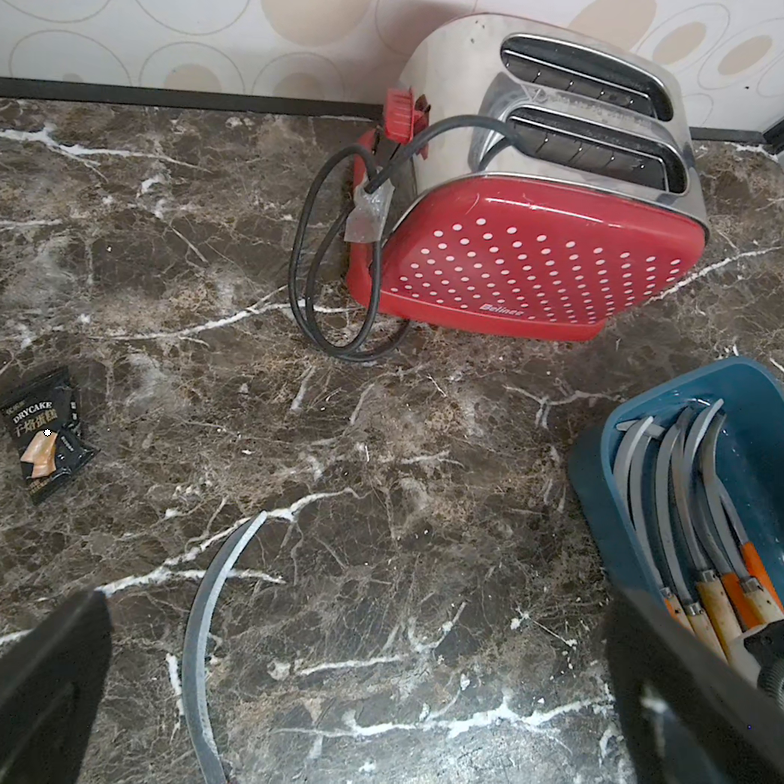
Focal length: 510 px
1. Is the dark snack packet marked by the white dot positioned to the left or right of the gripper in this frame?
Left.
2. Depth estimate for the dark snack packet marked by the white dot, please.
36.2 centimeters.
